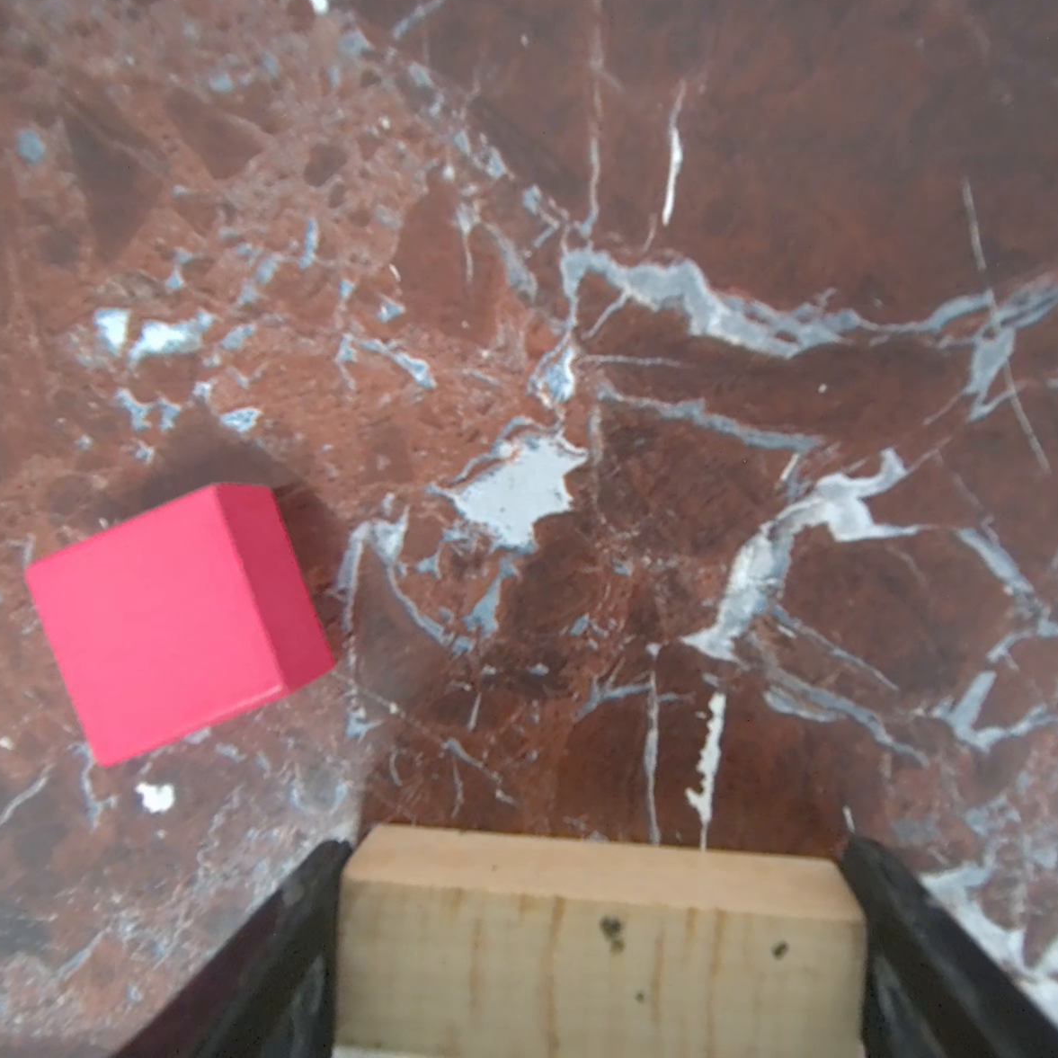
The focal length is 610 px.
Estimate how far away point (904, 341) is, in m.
0.095
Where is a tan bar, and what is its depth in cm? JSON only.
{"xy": [599, 942], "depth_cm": 8.5}
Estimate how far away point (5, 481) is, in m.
0.101
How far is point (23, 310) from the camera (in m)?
0.100
